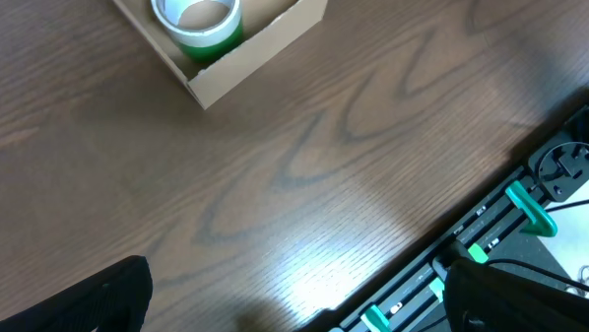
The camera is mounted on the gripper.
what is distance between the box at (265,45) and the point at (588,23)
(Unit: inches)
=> Around 18.2 in.
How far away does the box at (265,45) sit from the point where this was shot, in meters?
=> 0.349 m from the camera.
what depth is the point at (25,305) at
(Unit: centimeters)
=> It's about 35.2 cm away.
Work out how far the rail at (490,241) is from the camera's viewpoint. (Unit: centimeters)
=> Depth: 38.2 cm.
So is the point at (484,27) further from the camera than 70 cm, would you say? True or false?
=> false
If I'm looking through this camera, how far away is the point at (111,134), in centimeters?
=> Maybe 37.7 cm.
